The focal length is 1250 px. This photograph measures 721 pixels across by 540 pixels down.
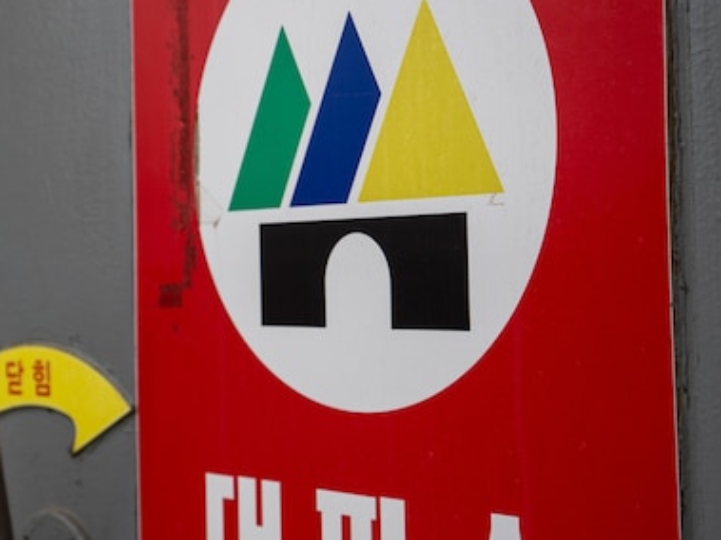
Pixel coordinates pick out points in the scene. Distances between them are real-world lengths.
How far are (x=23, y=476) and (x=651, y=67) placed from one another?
55 centimetres

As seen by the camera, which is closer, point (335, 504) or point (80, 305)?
point (335, 504)

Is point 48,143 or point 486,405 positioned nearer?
point 486,405

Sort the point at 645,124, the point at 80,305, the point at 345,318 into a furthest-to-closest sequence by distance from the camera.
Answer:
the point at 80,305
the point at 345,318
the point at 645,124

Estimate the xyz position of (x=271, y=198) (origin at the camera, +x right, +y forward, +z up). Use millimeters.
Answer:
(-51, 710, 41)

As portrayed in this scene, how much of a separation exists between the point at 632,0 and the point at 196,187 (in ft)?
0.96

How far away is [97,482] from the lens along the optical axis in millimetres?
830

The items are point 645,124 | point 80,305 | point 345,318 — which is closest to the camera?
point 645,124

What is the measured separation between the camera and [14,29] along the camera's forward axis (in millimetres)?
872

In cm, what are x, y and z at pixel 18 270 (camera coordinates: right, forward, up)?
(-25, 88, 0)

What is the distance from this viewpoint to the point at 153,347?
0.78 metres

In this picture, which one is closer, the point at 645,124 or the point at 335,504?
the point at 645,124

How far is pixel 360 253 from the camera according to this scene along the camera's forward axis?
0.67 m

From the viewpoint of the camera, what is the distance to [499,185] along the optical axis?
62 centimetres

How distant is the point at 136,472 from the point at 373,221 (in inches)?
10.0

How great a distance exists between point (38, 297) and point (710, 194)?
19.3 inches

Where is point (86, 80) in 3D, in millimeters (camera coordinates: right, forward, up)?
(-185, 823, 128)

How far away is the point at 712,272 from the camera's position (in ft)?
1.80

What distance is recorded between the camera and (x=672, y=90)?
1.84 ft

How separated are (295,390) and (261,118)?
0.51 ft

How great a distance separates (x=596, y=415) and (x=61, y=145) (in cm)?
43

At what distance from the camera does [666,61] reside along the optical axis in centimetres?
56

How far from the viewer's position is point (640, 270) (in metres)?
0.57
